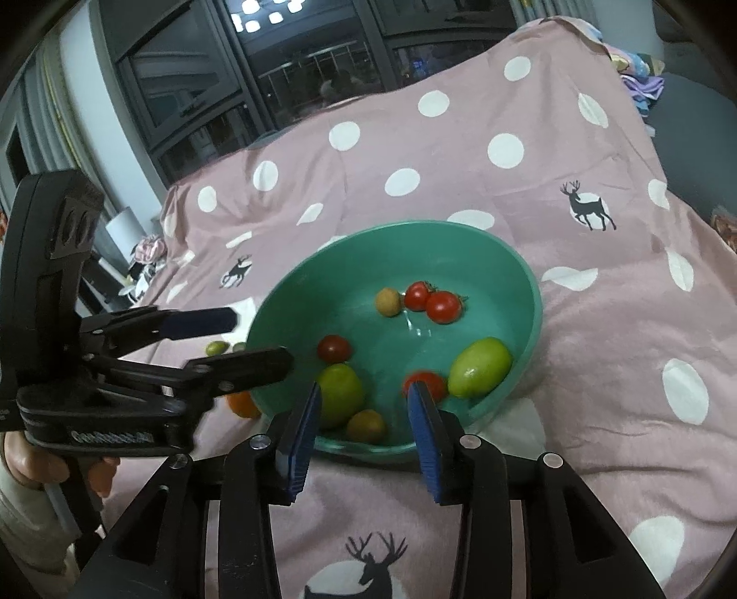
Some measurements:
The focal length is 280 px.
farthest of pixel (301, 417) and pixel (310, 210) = pixel (310, 210)
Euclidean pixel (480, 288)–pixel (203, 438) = 30.7 centimetres
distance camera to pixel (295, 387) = 21.6 centimetres
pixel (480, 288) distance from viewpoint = 23.2 centimetres
